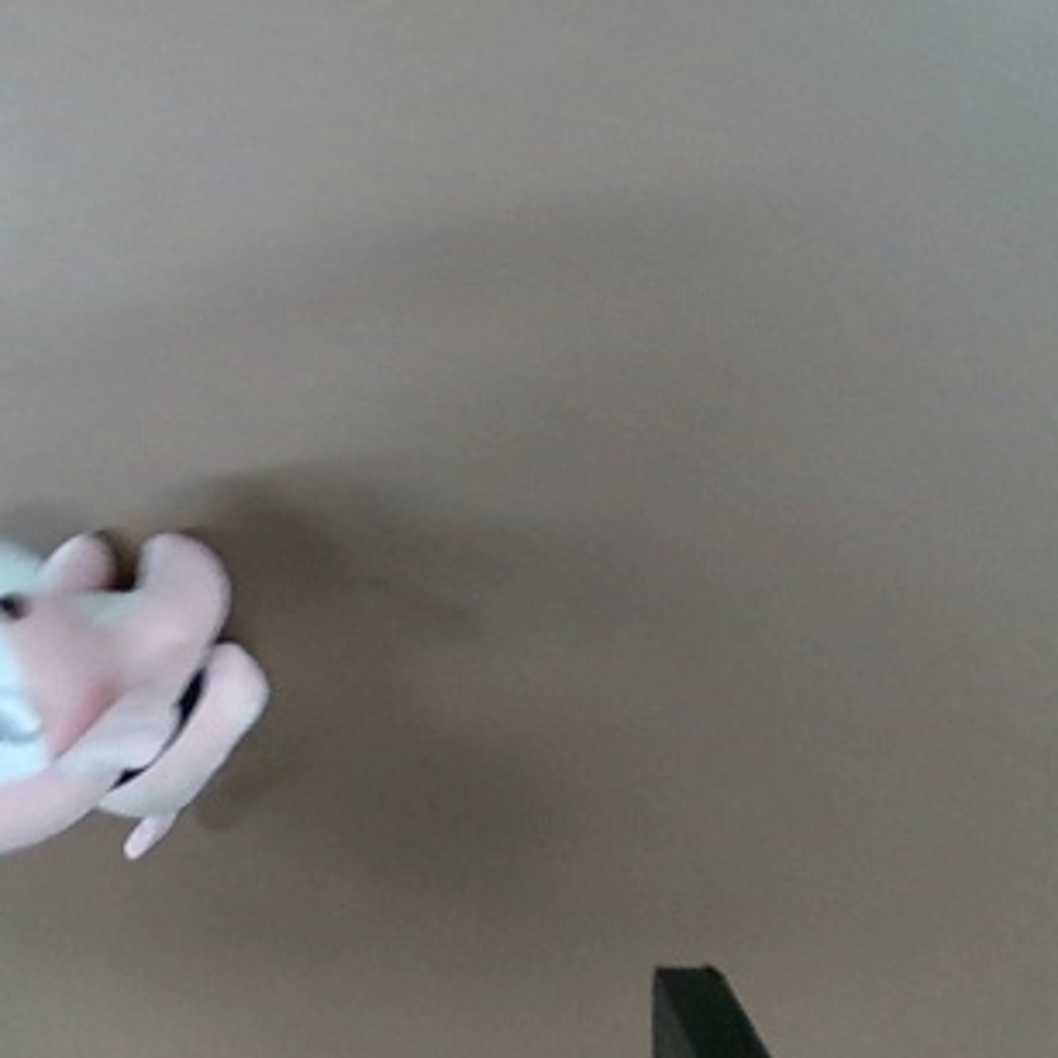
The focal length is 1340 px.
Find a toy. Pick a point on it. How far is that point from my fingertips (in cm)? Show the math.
Where the fingertips would meet: at (261, 994), depth ≈ 16.4 cm
Toy: at (22, 694), depth ≈ 45.5 cm
Ahead = object depth − fingertip depth = 45.5 − 16.4 = 29.1 cm
Right of the fingertips ≈ -10.1 cm
Down from the fingertips ≈ 0.4 cm
Distance = √(ahead² + right² + down²) = √(29.1² + (-10.1)² + 0.4²) = 30.8 cm
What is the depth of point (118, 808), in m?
0.553
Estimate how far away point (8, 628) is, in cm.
46.4
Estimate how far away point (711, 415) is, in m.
0.488
